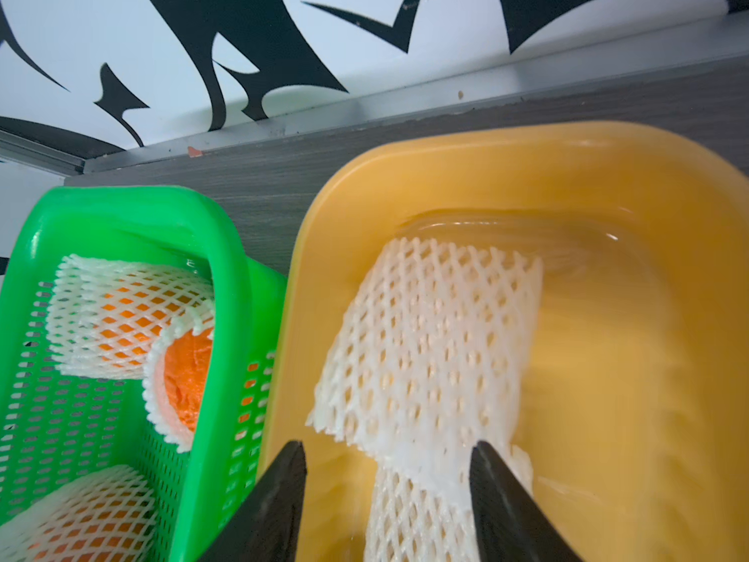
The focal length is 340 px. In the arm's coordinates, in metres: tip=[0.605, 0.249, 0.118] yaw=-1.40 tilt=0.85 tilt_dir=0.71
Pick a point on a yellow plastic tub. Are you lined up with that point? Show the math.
Yellow plastic tub: at (661, 427)
Spot straight below the gripper: (441, 431)
Error right in the image ≈ 0.072 m
Error up in the image ≈ 0.001 m
Image right, in the arm's axes = (cos(yaw), sin(yaw)) = (cos(-1.40), sin(-1.40)) = (0.170, -0.985)
Image up, in the arm's axes = (-sin(yaw), cos(yaw)) = (0.985, 0.170)
Move = error right × image right + error up × image up = 0.072 × (0.170, -0.985) + 0.001 × (0.985, 0.170) = (0.013, -0.071) m
Goal = tip + move = (0.605, 0.249) + (0.013, -0.071) = (0.618, 0.178) m
Distance to move = √(0.013² + (-0.071)²) = 0.072 m
Lined up (within 0.02 m)? 0.072 ≥ 0.02, so no
